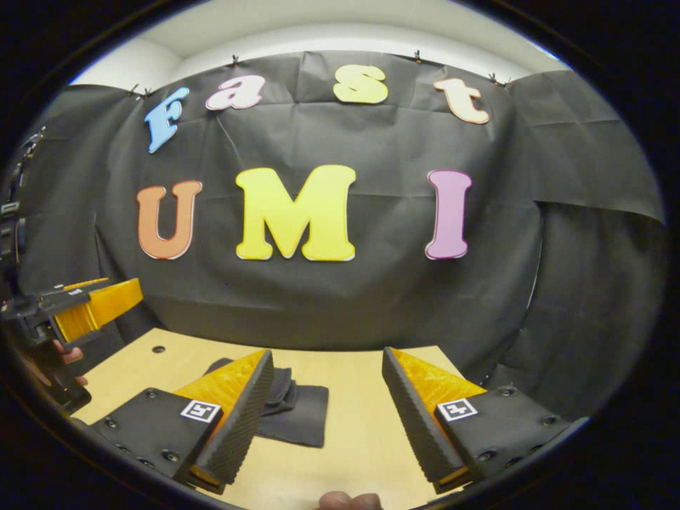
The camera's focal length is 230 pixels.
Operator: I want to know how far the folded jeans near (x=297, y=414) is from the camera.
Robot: Its depth is about 0.360 m.
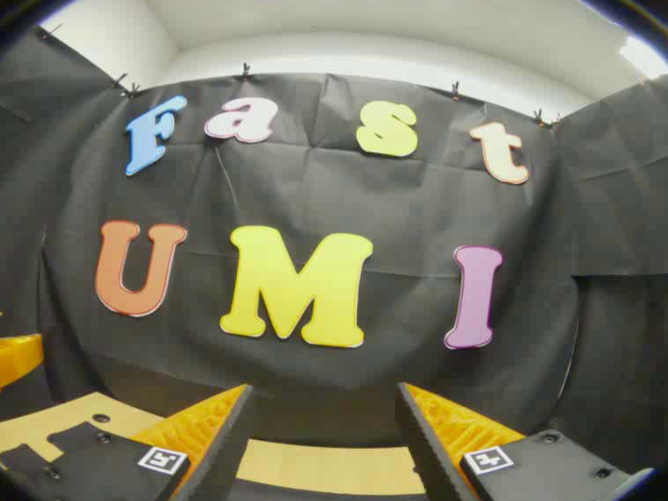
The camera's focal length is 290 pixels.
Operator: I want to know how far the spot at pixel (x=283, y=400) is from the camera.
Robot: Its depth is about 0.575 m.
